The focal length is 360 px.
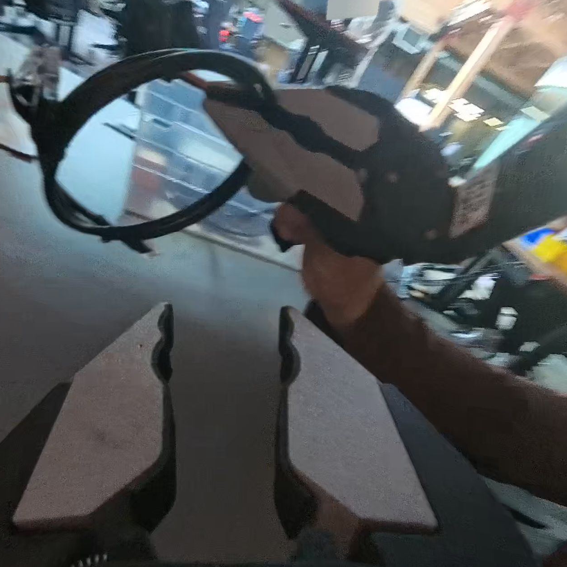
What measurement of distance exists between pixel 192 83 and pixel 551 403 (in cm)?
142.6

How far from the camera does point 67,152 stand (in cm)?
42.1

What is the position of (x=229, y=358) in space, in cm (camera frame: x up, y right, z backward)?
(-6.1, -4.6, -28.0)

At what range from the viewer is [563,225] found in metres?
2.47

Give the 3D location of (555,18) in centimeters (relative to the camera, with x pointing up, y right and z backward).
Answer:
(330.4, 336.4, -595.3)

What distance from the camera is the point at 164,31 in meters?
1.82

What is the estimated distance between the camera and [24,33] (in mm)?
3218

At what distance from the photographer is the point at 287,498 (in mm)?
69

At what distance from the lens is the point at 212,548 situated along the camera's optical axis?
159 mm

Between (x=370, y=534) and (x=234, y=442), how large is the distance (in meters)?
0.18

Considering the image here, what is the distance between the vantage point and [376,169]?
23.4cm

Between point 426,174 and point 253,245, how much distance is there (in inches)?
9.34

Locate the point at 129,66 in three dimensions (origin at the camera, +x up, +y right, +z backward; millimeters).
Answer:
(85, -64, -152)

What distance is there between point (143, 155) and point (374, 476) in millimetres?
358

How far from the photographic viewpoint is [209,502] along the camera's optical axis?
17.7 cm

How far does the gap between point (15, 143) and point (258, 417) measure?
38.5cm

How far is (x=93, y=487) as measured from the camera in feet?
0.19
